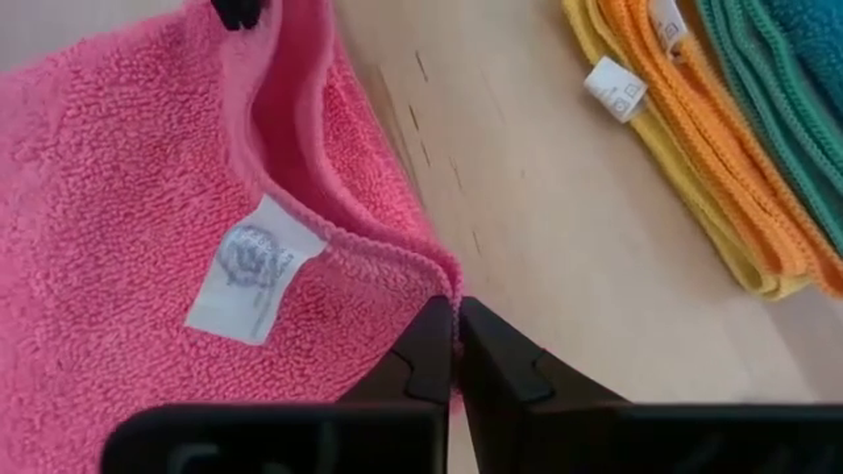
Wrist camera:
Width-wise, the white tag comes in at 2 cm.
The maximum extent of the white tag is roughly 4 cm.
